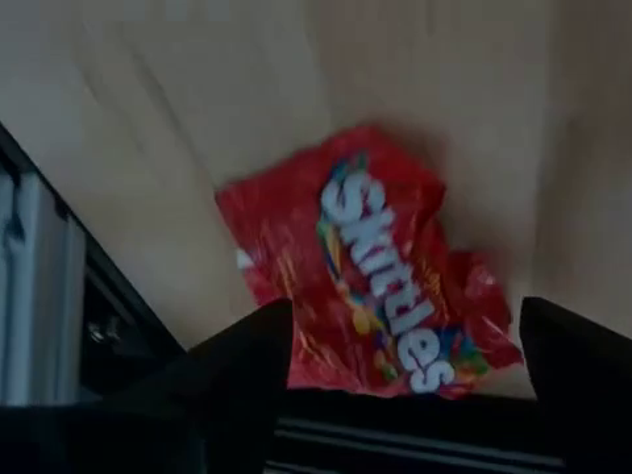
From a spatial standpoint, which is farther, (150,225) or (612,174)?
(150,225)

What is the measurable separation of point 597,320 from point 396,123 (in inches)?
3.01

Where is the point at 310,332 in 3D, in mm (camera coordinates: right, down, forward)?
(-1, 24, 110)

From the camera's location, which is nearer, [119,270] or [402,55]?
[402,55]

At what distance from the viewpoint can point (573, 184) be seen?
85 millimetres

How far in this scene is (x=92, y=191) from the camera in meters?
0.142

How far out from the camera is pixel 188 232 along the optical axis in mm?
140

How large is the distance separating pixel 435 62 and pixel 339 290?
0.053 m

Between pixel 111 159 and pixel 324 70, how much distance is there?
2.92 inches

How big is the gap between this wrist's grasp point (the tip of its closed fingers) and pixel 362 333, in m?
0.012

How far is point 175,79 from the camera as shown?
0.335 feet

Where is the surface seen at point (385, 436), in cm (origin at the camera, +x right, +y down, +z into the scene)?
(2.7, 7.6, 16.0)

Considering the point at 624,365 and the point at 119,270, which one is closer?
the point at 624,365

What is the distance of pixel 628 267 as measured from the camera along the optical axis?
0.093m

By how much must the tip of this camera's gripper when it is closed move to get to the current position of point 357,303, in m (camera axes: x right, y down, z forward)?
(-0.012, -0.004, -0.007)

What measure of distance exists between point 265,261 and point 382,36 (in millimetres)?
60

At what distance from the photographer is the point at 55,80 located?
115 mm

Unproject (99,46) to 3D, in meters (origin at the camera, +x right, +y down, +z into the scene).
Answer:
(-0.049, -0.044, 0.103)

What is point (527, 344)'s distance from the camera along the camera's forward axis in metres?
0.096

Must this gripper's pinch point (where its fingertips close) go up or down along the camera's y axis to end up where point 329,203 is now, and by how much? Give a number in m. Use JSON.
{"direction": "up", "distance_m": 0.026}

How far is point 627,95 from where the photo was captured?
70 millimetres

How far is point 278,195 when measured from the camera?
0.105 m

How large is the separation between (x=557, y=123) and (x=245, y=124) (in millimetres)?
68

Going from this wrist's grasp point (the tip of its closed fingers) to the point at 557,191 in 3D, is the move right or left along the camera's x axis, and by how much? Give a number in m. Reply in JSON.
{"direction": "right", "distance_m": 0.030}

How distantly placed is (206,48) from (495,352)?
0.310 feet

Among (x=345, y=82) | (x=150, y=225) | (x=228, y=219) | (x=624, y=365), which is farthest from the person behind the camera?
(x=150, y=225)

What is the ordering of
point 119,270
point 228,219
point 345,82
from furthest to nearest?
point 119,270
point 228,219
point 345,82
